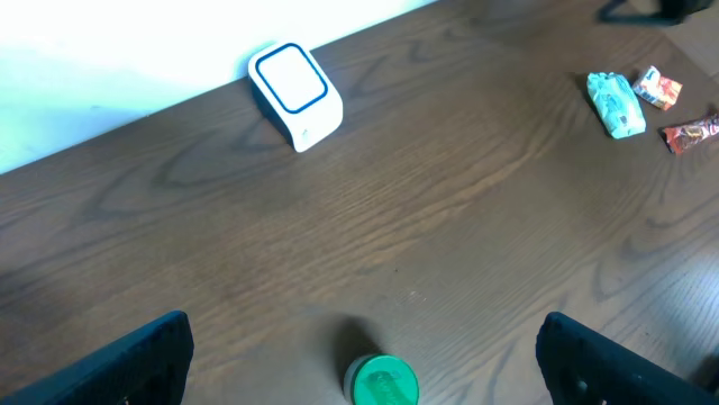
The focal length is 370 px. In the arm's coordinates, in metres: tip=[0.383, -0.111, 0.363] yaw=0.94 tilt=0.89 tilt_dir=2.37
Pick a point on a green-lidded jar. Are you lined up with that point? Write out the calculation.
Green-lidded jar: at (380, 377)
Going straight down, the gripper lands at: (309, 357)
Offset right in the picture ≈ 0.067 m
Offset up in the picture ≈ -0.019 m
Picture right, in the arm's axes = (cos(yaw), sin(yaw)) = (cos(0.94), sin(0.94)) = (0.590, 0.808)
Picture up, in the arm's axes = (-sin(yaw), cos(yaw)) = (-0.808, 0.590)
Move = offset right × picture right + offset up × picture up = 0.067 × (0.590, 0.808) + (-0.019) × (-0.808, 0.590) = (0.055, 0.043) m
Target = tip + move = (0.383, -0.111) + (0.055, 0.043) = (0.438, -0.068) m
Length of the move = √(0.055² + 0.043²) = 0.070 m
Lined up (within 0.02 m)? 0.070 ≥ 0.02, so no
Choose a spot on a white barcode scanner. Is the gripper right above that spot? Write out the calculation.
White barcode scanner: at (296, 95)
Going straight down, the gripper lands at: (309, 357)
Offset right in the picture ≈ -0.040 m
Offset up in the picture ≈ 0.316 m
Picture right, in the arm's axes = (cos(yaw), sin(yaw)) = (cos(0.94), sin(0.94)) = (0.590, 0.808)
Picture up, in the arm's axes = (-sin(yaw), cos(yaw)) = (-0.808, 0.590)
Move = offset right × picture right + offset up × picture up = -0.040 × (0.590, 0.808) + 0.316 × (-0.808, 0.590) = (-0.279, 0.154) m
Target = tip + move = (0.383, -0.111) + (-0.279, 0.154) = (0.104, 0.043) m
Length of the move = √((-0.279)² + 0.154²) = 0.319 m
Lined up (within 0.02 m)? 0.319 ≥ 0.02, so no
